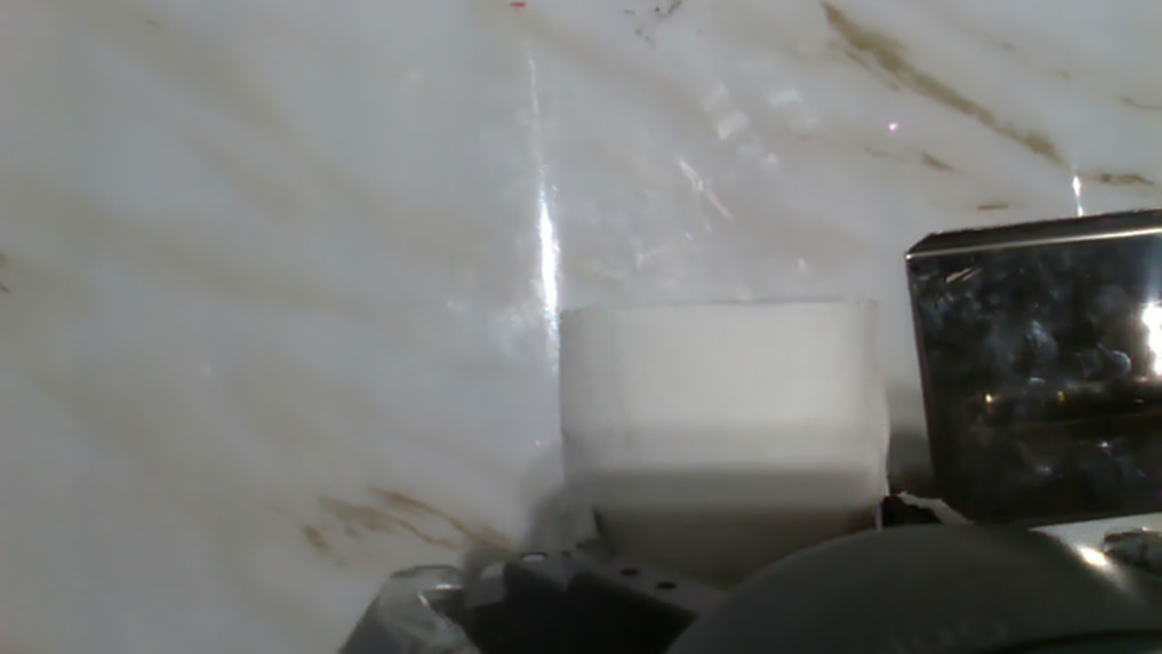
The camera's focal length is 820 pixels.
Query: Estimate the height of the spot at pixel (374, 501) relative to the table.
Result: Relative to the table, the height of the spot at pixel (374, 501) is 0 millimeters.
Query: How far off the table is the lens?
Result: The lens's height over the table is 277 millimeters.
